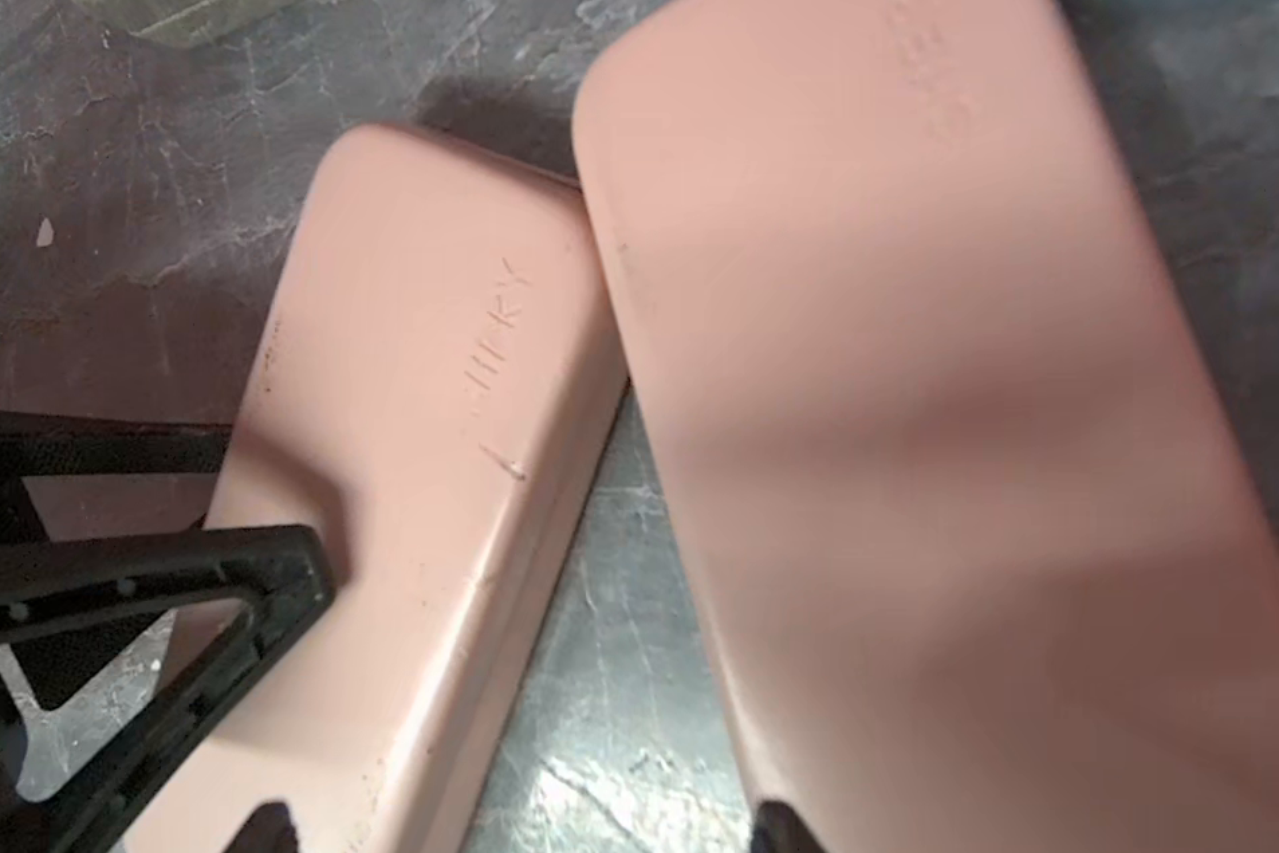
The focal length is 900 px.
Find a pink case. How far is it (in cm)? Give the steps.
Location: (1019, 669)
Edge pixels: (728, 715), (1256, 499)
Span in pixels = sqrt((1256 - 728)^2 + (715 - 499)^2) = 570 px
True span: about 6.7 cm
Depth = focal length * true span / span in pixels = 900 * 6.7 / 570 = 10.6 cm
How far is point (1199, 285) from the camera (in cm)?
12.6
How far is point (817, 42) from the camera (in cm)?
12.7
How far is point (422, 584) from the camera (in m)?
0.158
